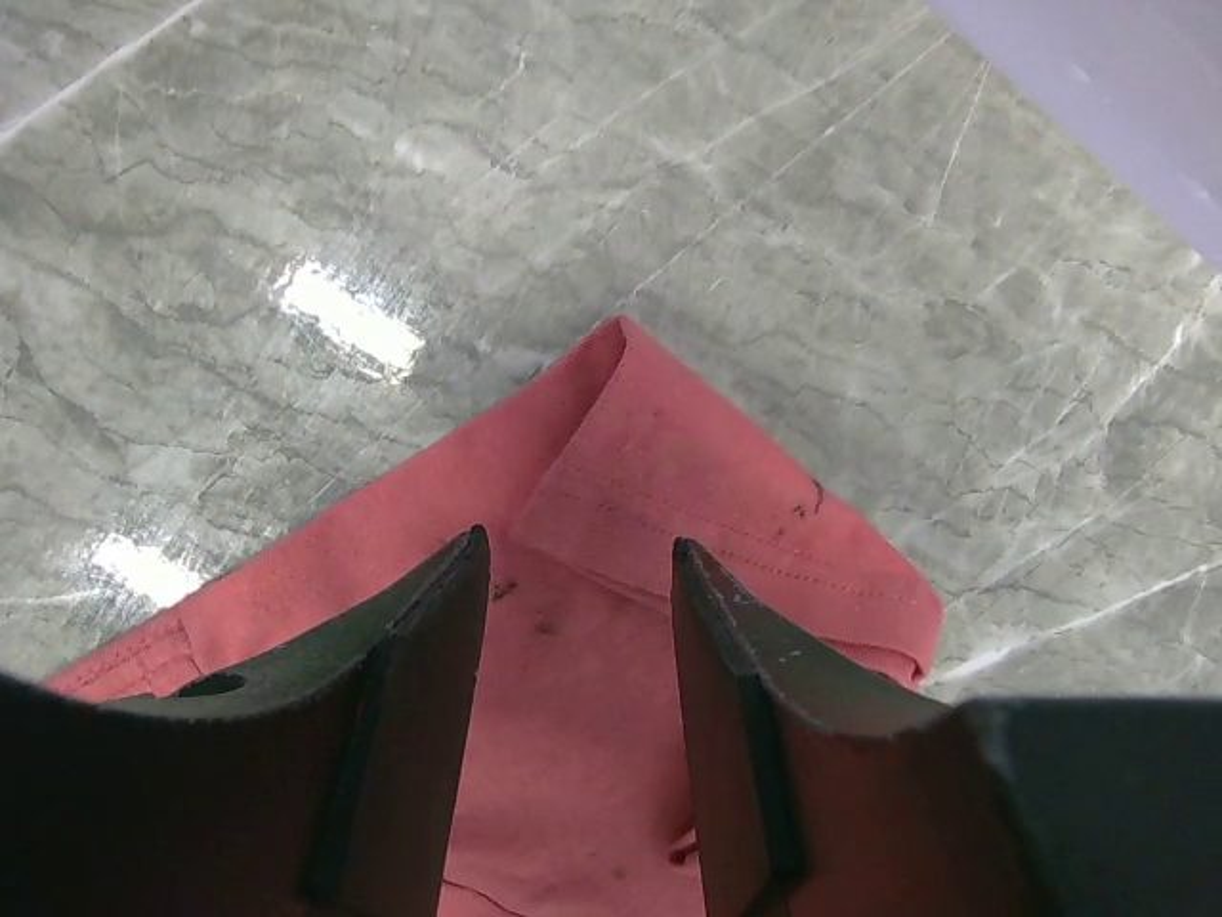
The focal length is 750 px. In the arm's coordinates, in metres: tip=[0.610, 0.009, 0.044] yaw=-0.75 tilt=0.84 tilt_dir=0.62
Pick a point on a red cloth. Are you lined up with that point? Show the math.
Red cloth: pixel (617, 453)
Going straight down, the gripper lands at: (566, 538)
Offset right in the picture ≈ 0.011 m
Offset up in the picture ≈ 0.019 m
Picture right, in the arm's axes = (cos(yaw), sin(yaw)) = (cos(-0.75), sin(-0.75)) = (0.732, -0.682)
Picture up, in the arm's axes = (-sin(yaw), cos(yaw)) = (0.682, 0.732)
Move = offset right · picture right + offset up · picture up = 0.011 · (0.732, -0.682) + 0.019 · (0.682, 0.732) = (0.021, 0.006) m
Target = tip + move = (0.610, 0.009) + (0.021, 0.006) = (0.631, 0.015) m
Distance to move = √(0.021² + 0.006²) = 0.022 m
Lined up (within 0.02 m)? 0.022 ≥ 0.02, so no
